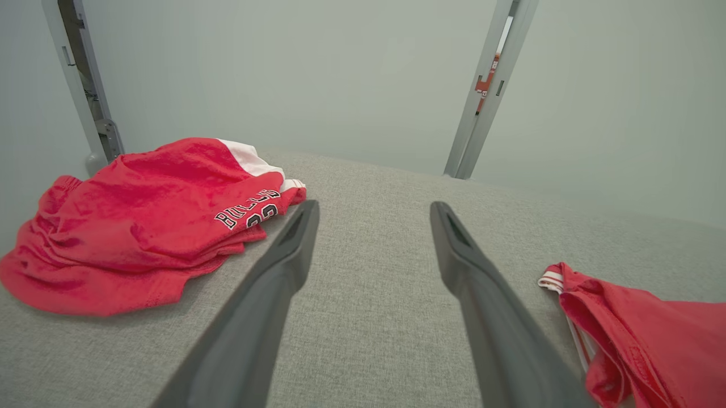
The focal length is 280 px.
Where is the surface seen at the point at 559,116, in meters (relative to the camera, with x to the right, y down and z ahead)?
(0.478, -0.191, 0.656)

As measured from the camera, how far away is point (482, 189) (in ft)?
1.390

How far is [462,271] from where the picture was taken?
78 millimetres

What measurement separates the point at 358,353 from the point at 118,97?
37.85 inches

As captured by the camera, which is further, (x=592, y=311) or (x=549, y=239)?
(x=549, y=239)

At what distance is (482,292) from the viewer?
0.227 feet

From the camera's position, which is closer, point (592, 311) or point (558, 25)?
point (592, 311)

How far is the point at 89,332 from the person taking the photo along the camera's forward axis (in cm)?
17.5

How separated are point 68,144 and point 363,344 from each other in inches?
27.82

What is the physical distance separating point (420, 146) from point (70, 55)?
76.7 cm

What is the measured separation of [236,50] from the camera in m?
0.656

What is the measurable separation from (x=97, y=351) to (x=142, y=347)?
0.089 feet

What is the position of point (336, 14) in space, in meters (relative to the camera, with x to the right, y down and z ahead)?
(-0.058, -0.398, 0.598)

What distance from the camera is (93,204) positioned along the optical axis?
259mm

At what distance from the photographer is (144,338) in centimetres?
17.8

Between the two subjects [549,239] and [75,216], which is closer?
[75,216]

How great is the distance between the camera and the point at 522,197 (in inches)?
16.55
